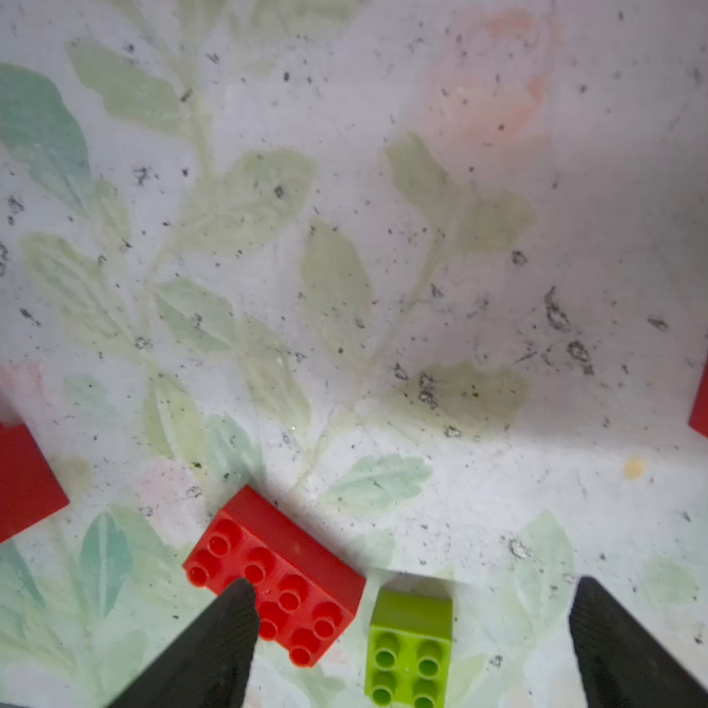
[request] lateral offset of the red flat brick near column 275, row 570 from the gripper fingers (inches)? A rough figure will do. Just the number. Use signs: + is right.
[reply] -2
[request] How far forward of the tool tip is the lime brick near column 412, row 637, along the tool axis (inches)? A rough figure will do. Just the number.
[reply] 1
